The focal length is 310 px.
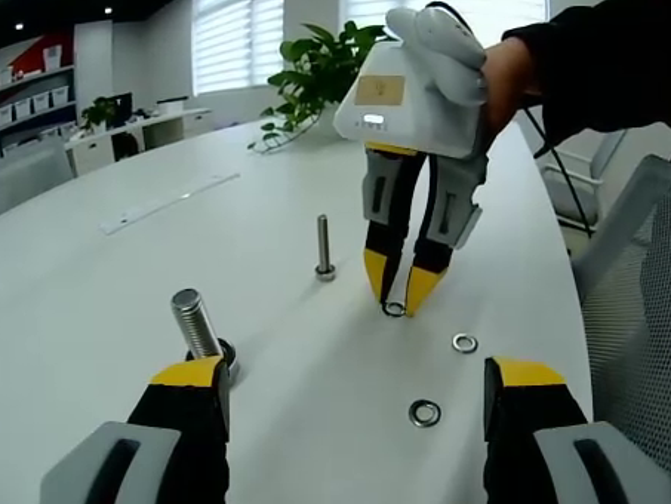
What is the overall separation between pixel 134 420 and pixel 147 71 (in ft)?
18.512

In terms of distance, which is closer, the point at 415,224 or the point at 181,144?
the point at 415,224

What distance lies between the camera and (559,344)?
0.191 meters

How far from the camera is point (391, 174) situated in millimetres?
205

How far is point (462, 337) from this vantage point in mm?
214

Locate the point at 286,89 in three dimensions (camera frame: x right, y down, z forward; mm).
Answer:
(-146, -464, 809)

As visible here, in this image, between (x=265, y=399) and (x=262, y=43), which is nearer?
(x=265, y=399)

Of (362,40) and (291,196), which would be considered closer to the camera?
(291,196)

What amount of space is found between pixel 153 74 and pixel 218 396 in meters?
5.453

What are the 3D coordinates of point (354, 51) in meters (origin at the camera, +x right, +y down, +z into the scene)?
(0.049, -0.549, 0.731)

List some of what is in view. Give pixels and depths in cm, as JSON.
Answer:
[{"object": "slim small bolt", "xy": [323, 248], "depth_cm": 27.1}]

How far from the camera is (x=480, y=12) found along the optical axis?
156.2cm

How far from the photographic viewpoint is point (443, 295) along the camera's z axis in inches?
10.15

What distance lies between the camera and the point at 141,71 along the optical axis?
3.773 m

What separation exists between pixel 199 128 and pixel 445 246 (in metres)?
3.076

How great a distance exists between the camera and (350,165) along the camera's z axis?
2.048 ft

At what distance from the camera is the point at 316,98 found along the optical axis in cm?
78.8

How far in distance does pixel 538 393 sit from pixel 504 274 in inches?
8.85
